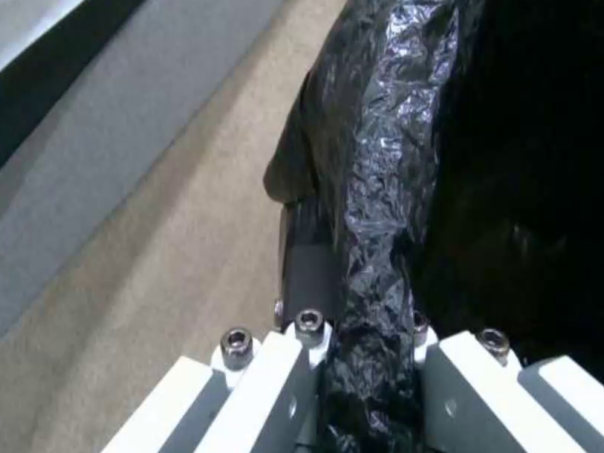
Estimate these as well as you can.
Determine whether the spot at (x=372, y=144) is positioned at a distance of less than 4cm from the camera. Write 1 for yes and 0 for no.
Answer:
0
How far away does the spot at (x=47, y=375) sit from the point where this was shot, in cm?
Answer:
The depth is 43.5cm.
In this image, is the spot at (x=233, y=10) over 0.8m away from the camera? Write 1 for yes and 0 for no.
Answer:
0
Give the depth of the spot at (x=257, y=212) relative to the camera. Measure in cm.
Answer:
About 53.4cm from the camera.
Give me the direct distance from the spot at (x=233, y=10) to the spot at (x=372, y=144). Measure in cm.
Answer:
Around 55.3cm.
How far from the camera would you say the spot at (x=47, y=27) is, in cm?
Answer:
That's 26.2cm.
